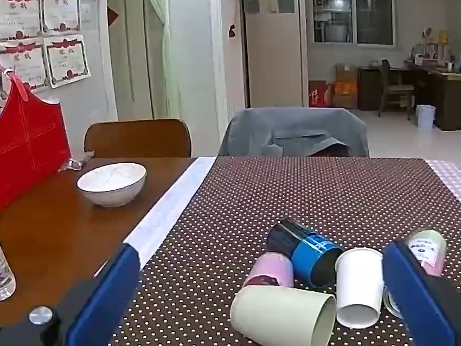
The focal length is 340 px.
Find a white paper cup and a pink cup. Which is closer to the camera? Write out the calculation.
White paper cup: at (359, 289), depth: about 36.2 cm
Pink cup: at (269, 270), depth: about 40.4 cm
Comparison: 36.2 < 40.4
Closer to the camera: white paper cup
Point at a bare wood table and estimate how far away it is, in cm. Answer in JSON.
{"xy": [61, 232], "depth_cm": 59.1}
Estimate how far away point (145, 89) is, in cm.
245.6
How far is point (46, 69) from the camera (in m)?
1.101
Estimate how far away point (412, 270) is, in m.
0.099
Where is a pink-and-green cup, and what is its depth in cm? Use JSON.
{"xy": [428, 248], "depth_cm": 39.9}
